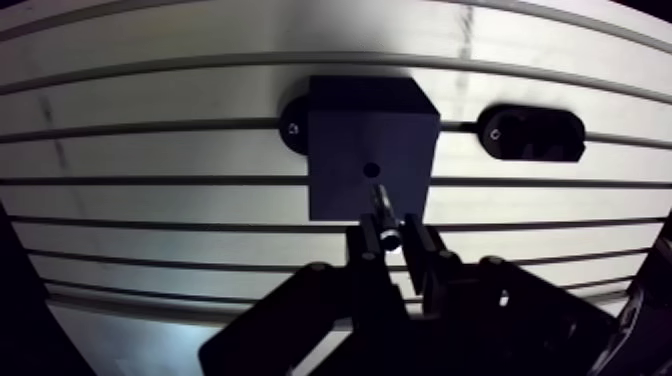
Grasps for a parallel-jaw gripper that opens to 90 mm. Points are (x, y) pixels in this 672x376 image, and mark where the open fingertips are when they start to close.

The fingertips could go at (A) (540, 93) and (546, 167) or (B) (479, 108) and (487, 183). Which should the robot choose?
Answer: A

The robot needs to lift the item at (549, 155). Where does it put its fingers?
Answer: [[533, 89], [534, 171]]

